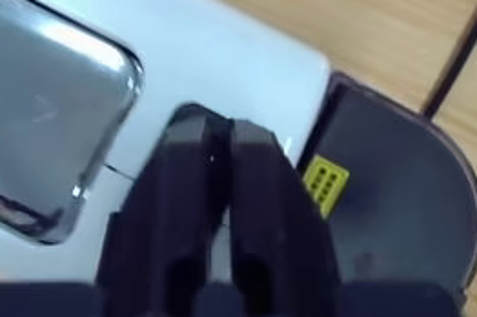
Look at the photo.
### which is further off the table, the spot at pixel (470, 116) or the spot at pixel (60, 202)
The spot at pixel (60, 202).

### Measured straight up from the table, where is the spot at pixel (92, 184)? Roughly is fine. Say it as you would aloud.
Twenty-two centimetres.

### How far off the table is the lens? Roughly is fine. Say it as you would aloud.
Thirty-four centimetres.

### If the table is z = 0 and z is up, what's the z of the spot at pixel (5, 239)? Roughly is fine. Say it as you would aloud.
Twenty-one centimetres.

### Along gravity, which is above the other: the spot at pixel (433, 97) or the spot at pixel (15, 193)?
The spot at pixel (15, 193).

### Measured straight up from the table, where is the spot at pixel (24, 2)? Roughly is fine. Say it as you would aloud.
Twenty-one centimetres.

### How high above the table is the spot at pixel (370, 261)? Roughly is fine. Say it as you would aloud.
Sixteen centimetres.

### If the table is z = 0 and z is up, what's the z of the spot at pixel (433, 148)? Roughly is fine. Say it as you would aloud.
Seventeen centimetres.

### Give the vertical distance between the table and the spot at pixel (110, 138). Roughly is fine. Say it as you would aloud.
Twenty-two centimetres.

